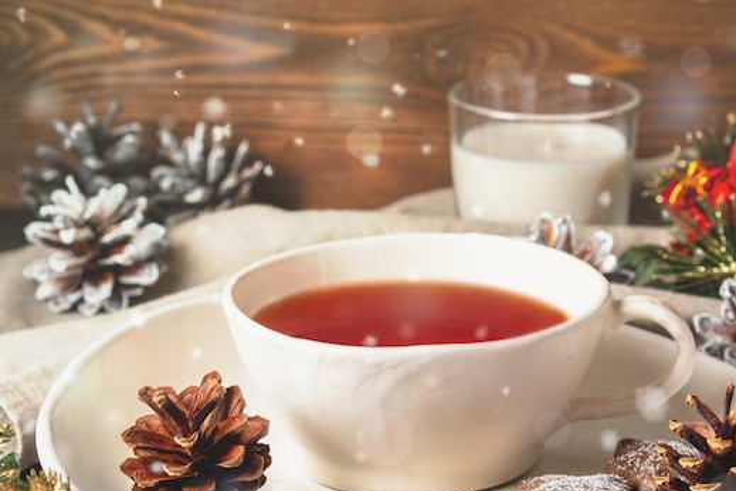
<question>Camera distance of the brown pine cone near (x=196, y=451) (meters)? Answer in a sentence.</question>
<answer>Measured from the camera, the brown pine cone near (x=196, y=451) is 0.453 metres away.</answer>
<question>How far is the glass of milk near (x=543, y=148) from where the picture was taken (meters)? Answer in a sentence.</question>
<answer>The glass of milk near (x=543, y=148) has a depth from the camera of 0.705 metres.</answer>
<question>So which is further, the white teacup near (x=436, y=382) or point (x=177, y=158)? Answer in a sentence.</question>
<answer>Of the white teacup near (x=436, y=382) and point (x=177, y=158), the one sitting further away is point (x=177, y=158).</answer>
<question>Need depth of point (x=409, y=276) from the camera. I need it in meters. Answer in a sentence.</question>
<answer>In camera coordinates, point (x=409, y=276) has a depth of 0.527 metres.</answer>
